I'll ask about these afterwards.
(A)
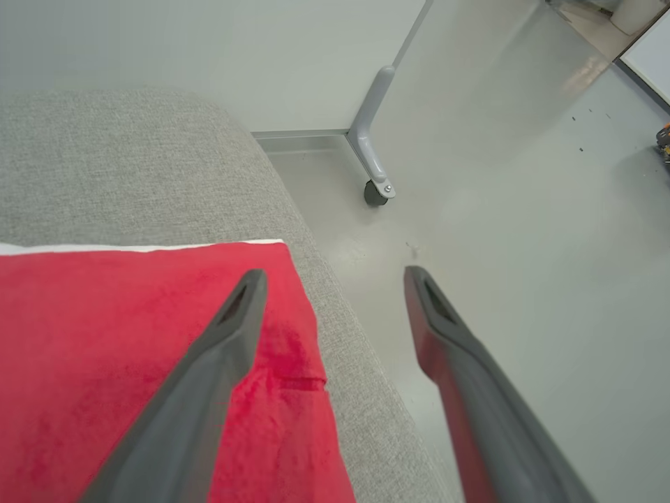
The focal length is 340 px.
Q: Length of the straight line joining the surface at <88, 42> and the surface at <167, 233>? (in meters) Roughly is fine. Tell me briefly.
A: Looks like 0.42 m.
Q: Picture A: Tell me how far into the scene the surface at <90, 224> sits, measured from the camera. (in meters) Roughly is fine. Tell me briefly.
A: 0.19 m from the camera.
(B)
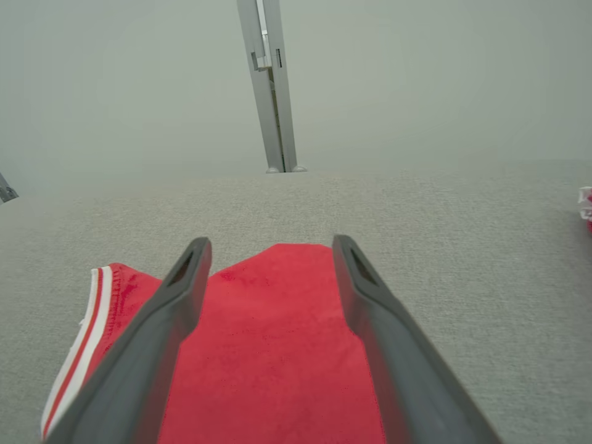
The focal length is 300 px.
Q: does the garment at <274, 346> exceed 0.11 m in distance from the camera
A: yes
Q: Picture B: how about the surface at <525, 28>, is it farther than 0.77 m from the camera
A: no
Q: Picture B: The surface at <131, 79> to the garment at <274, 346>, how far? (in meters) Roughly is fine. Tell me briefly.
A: About 0.76 m.
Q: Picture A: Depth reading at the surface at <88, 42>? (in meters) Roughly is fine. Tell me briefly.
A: 0.43 m.
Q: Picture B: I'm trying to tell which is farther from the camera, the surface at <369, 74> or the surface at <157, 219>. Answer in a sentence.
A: That's the surface at <369, 74>.
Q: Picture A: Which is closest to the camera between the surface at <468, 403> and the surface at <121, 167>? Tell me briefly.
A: The surface at <468, 403>.
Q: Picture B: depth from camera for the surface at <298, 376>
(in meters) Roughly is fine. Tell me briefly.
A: About 0.17 m from the camera.
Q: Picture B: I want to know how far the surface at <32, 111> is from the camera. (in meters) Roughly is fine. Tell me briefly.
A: About 0.78 m.
